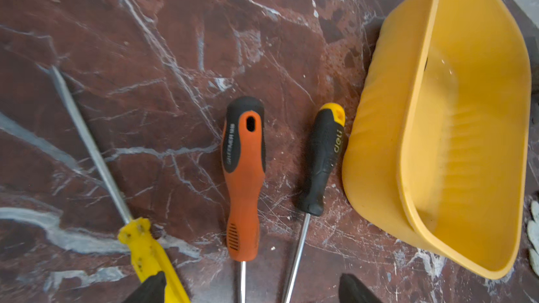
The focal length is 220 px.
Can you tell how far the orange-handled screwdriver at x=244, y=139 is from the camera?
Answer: 136mm
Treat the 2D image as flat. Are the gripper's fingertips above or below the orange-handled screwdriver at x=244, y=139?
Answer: below
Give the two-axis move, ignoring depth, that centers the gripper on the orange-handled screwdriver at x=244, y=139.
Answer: 4mm left, then 38mm up
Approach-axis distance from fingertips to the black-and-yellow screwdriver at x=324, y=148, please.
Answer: 92mm
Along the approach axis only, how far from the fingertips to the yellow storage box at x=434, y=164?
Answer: 162mm
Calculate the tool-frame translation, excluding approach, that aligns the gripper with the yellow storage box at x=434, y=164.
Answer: 213mm right, then 28mm down
